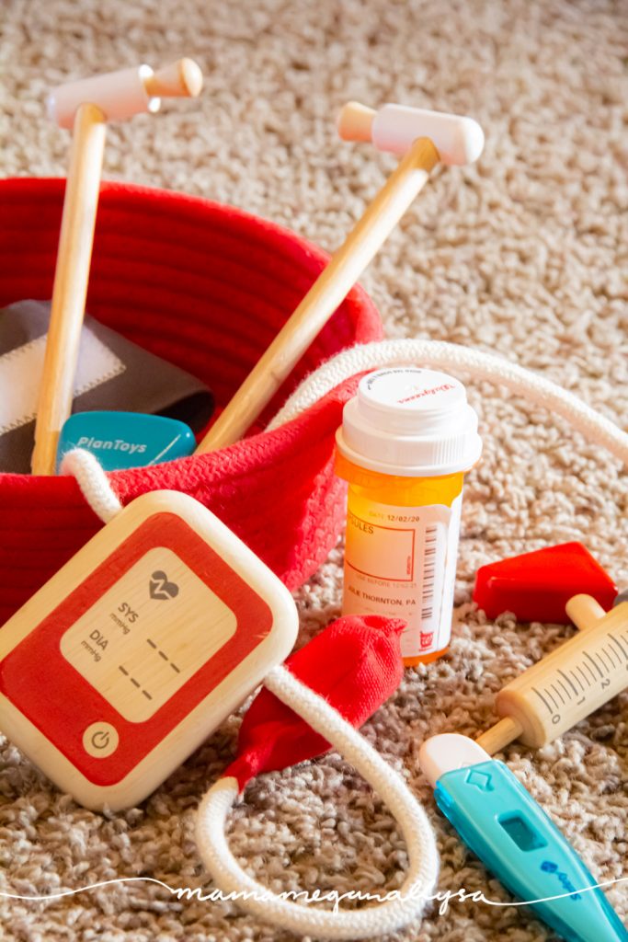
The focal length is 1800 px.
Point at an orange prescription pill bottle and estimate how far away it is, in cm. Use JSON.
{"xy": [406, 499], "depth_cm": 47.2}
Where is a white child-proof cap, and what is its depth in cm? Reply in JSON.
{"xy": [409, 425], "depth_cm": 46.4}
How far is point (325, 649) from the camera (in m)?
0.451
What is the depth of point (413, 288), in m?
0.660
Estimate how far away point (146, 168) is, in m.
0.680
